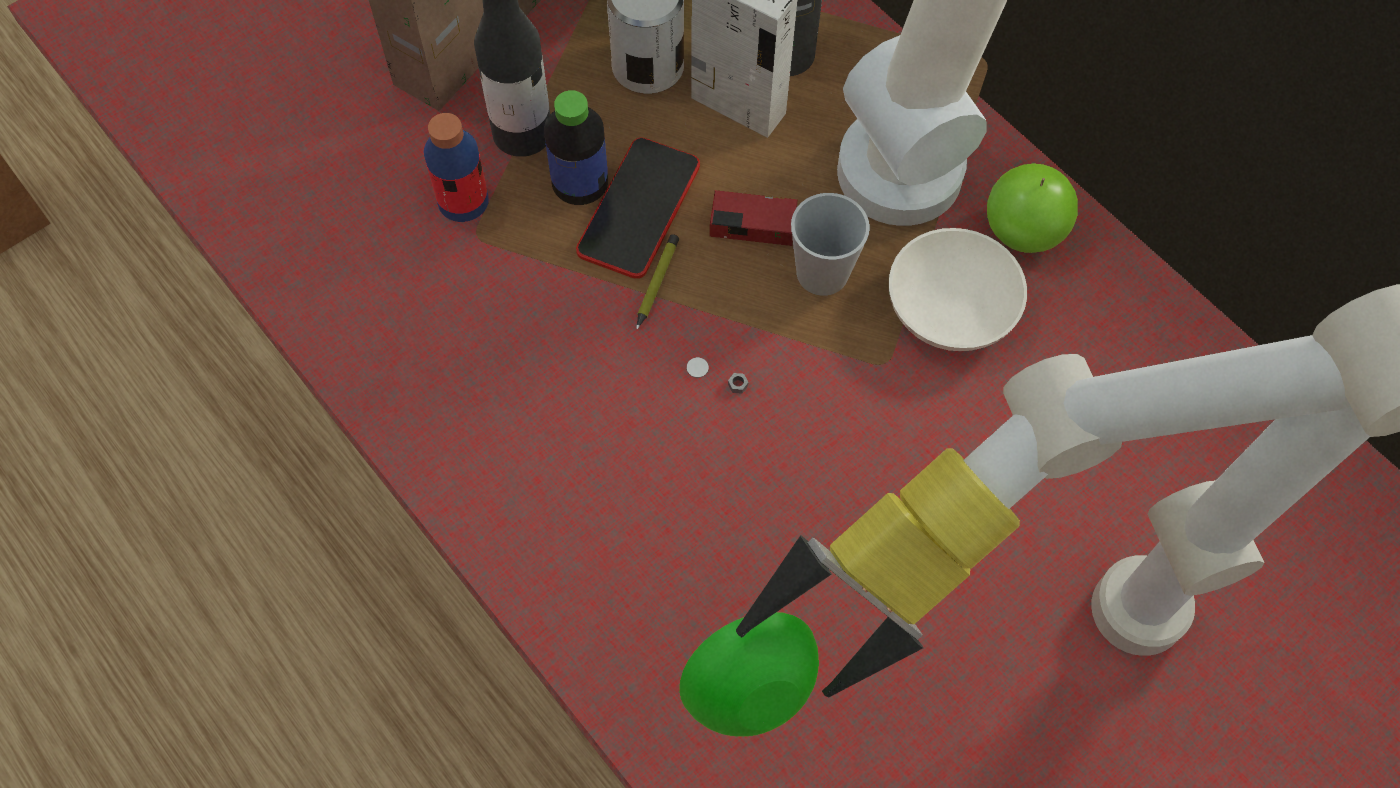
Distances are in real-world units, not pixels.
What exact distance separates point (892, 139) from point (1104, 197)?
29.10 inches

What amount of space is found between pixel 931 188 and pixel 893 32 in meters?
0.221

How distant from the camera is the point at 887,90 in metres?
1.296

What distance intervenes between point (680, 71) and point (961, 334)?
39.5cm

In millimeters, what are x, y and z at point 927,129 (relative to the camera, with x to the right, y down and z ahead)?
(200, -233, 1273)

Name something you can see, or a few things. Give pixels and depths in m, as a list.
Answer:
- bowl (957,289): 1.365 m
- can (646,43): 1.392 m

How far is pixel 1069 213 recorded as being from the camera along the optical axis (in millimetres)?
1335

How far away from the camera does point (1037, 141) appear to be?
78.01 inches

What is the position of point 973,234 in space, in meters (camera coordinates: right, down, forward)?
(0.256, -0.149, 1.355)

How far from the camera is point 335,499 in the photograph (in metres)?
2.277

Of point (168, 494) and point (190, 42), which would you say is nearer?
point (190, 42)

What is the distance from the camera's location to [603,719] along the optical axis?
1.190 metres

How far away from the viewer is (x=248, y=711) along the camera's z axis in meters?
2.130

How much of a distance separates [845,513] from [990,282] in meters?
0.272

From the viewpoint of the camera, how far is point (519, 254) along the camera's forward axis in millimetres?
1383

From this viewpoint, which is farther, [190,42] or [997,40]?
[997,40]

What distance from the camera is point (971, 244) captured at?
1.364 metres

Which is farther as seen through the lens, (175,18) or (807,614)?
(175,18)
